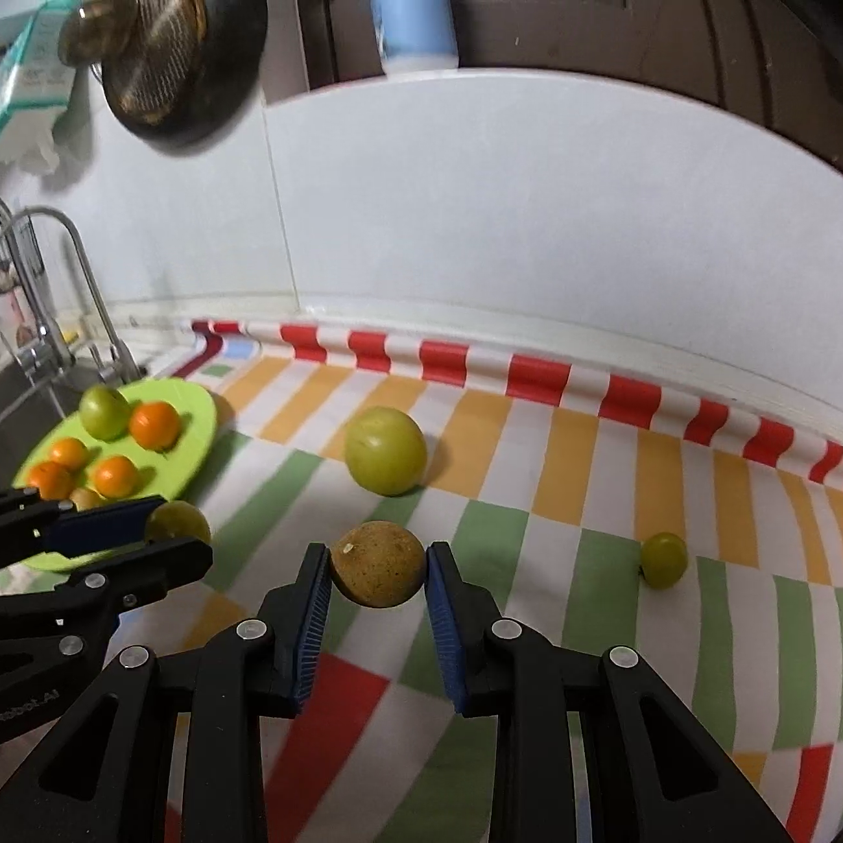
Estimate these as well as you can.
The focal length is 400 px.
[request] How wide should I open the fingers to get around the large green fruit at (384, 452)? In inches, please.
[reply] Around 1.8 in
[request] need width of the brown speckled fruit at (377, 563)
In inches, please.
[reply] Around 1.1 in
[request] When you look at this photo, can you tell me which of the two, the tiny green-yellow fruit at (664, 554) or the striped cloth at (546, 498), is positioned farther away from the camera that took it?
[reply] The striped cloth
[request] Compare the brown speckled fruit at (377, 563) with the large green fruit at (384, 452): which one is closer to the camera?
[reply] The brown speckled fruit
